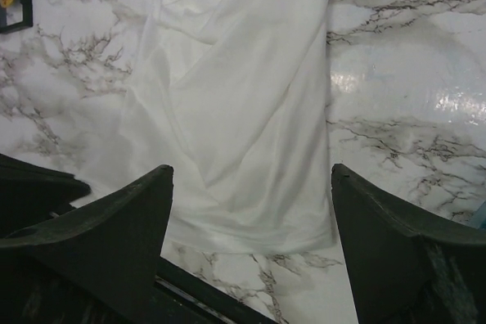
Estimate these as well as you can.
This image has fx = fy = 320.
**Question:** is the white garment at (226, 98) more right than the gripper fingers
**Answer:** Nope

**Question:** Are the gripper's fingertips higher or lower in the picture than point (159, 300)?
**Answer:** Higher

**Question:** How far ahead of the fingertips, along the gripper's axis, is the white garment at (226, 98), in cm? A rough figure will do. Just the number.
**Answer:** 15

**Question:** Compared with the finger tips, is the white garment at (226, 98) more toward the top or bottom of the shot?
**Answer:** Top

